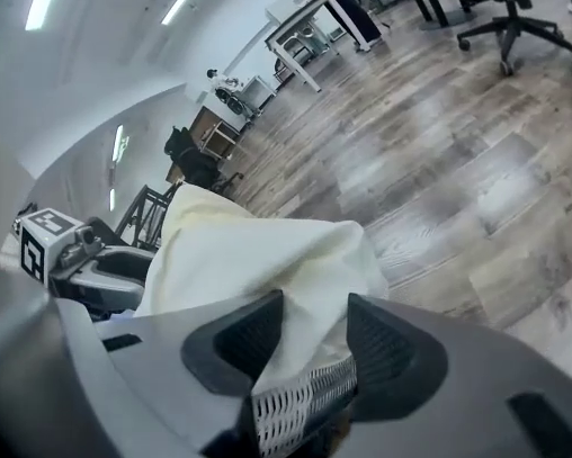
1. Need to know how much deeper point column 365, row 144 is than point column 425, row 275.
about 12.1 inches
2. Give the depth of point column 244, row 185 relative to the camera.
about 67.6 inches
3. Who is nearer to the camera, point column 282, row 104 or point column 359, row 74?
point column 359, row 74
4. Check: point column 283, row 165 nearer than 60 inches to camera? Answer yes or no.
yes
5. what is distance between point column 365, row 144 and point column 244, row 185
about 52.7 inches
